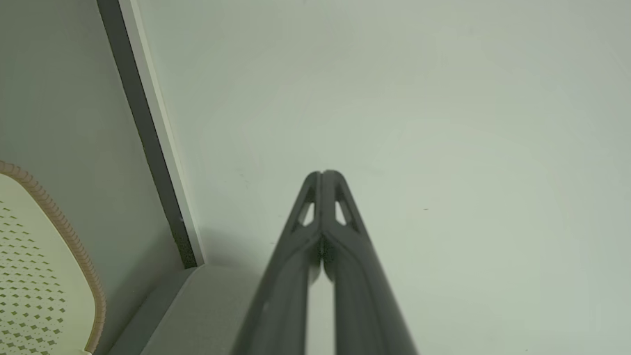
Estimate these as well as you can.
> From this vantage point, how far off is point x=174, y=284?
0.664 meters
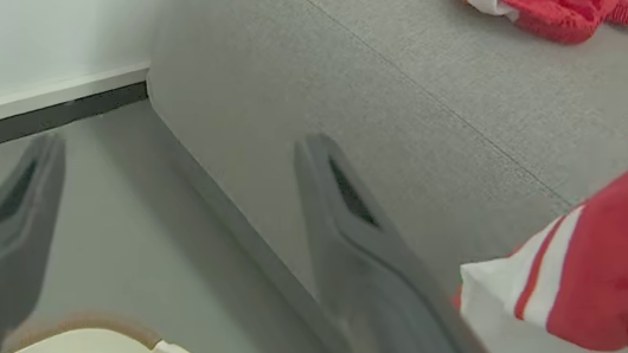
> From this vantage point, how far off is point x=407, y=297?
0.083 meters
